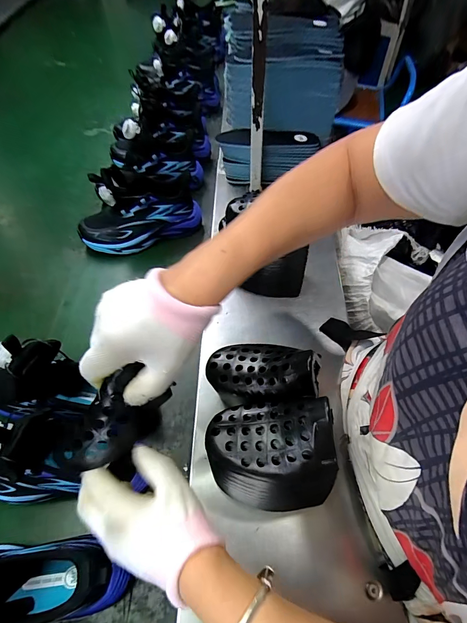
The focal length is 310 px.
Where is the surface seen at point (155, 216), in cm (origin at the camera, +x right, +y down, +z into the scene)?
(-13.4, -15.6, 62.8)

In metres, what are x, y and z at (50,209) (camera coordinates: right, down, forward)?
(-0.360, -0.184, 0.723)

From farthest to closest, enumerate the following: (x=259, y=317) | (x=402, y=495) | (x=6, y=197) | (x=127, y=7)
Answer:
(x=127, y=7) → (x=6, y=197) → (x=259, y=317) → (x=402, y=495)

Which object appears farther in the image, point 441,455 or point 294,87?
point 294,87

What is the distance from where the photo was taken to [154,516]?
0.731 ft

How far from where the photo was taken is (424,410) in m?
0.203

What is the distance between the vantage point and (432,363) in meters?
0.193

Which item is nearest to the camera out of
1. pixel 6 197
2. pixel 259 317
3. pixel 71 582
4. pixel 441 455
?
pixel 441 455

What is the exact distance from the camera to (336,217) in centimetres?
32.0

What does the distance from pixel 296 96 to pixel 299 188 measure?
0.487 m

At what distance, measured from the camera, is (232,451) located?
0.905 ft

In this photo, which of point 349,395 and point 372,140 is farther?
point 349,395

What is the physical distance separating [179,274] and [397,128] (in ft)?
0.674

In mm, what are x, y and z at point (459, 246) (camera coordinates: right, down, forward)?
(177, -47, 239)

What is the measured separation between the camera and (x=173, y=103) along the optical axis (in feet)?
2.817

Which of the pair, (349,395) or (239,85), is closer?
(349,395)

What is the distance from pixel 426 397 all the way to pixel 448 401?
0.059 ft

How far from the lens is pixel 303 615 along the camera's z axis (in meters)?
0.186

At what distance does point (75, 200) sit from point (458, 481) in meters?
0.806

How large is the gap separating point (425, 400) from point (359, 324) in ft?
1.869

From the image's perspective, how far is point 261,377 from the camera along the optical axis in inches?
12.60

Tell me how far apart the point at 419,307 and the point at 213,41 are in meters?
1.331

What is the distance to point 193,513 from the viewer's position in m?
0.228
